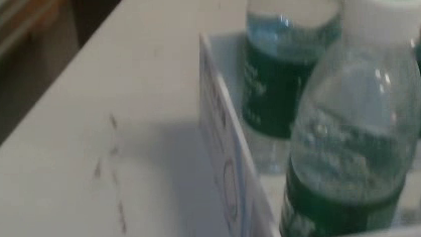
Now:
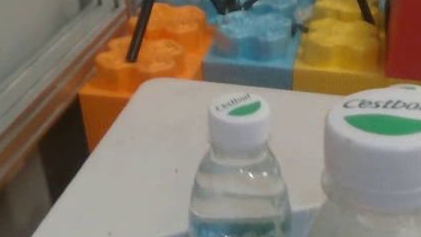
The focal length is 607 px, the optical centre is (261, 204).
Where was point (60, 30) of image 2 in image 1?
out of view
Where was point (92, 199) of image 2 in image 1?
[136, 22]
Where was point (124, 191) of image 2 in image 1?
[167, 17]
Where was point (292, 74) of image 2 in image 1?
out of view
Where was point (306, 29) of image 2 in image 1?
out of view
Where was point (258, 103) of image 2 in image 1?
out of view
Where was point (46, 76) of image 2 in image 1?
out of view
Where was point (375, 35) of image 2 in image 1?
out of view
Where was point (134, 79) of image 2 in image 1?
out of view
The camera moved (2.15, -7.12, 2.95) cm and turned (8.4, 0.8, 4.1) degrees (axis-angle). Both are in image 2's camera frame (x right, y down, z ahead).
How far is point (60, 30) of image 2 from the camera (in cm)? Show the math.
Same point in image 1: out of view, so can't triangulate
Depth ≈ 99.9 cm
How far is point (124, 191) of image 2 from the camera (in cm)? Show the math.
Same point in image 1: (167, 17)
Lens distortion: small
Corrected for the turn = (167, 17) rotated by (-8.4, -0.8, -4.1) degrees = (152, 118)
Disparity in y = 118 - 191 = -73 px
Pixels from centre = 118 - 204 = -86 px
Depth = (focal length * move down - pixels from centre * move ahead) / disparity = (607 * (-7.12) - (-86) * 2.95) / (-73) = (-4321.84 - (-253.7)) / (-73) = -4068.14 / (-73) = 55.7 cm
